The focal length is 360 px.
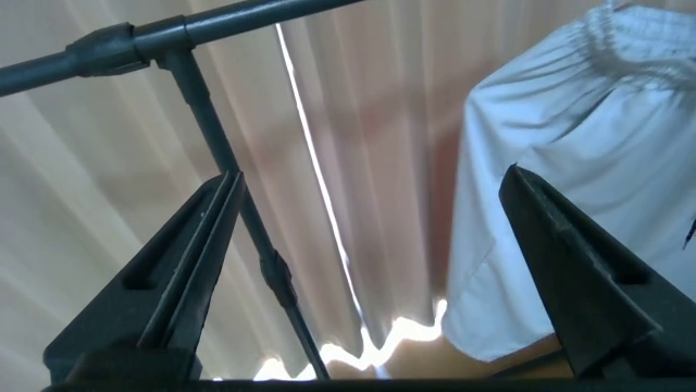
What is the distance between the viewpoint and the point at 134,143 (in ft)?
1.628

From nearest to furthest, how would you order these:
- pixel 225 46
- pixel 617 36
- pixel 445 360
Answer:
pixel 617 36
pixel 225 46
pixel 445 360

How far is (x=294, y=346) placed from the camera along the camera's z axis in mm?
910

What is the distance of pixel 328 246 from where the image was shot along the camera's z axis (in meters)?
0.703

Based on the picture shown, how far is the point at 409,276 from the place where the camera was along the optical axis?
854 mm

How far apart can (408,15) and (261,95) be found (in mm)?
236

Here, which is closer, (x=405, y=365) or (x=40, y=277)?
(x=40, y=277)

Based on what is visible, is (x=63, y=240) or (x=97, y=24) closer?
(x=97, y=24)

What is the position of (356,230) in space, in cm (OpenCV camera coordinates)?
(2.7, 7.0, 71.0)

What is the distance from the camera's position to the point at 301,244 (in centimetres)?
69.0

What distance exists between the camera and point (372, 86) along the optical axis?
543 millimetres

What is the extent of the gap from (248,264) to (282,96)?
0.345 meters

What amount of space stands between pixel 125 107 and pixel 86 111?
53mm

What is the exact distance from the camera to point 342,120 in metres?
0.564

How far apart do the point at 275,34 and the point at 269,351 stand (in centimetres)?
75.4

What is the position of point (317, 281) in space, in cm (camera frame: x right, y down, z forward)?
(-5.6, 18.7, 76.7)

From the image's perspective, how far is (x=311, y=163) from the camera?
0.580 meters

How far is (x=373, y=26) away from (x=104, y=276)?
0.632 meters

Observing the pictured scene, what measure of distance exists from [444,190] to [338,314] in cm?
39.6

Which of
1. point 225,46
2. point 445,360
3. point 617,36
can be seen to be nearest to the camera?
point 617,36

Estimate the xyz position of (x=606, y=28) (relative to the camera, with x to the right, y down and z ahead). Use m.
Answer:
(0.239, -0.151, 0.313)

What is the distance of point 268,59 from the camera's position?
467 millimetres
